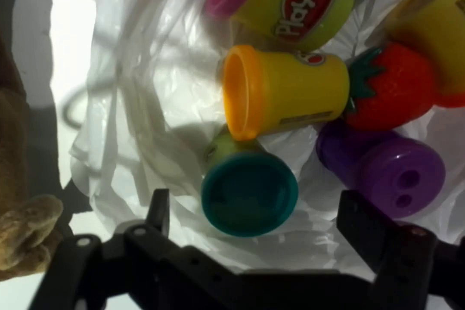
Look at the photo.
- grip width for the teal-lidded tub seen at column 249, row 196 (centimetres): 5
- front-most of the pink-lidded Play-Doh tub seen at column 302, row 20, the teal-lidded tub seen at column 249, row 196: pink-lidded Play-Doh tub
